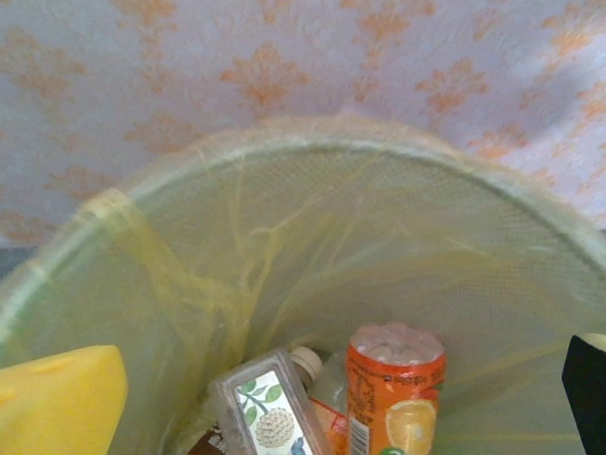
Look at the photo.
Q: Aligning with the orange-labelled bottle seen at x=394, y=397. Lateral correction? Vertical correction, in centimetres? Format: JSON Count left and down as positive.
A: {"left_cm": -3.1, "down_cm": 15.5}
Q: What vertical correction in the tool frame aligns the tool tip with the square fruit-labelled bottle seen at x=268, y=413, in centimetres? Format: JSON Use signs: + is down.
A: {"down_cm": 17.9}
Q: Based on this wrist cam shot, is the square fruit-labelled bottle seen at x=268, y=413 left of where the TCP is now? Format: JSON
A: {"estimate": true}
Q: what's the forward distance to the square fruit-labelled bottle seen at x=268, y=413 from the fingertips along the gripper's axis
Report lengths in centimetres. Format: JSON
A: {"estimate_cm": 12.4}
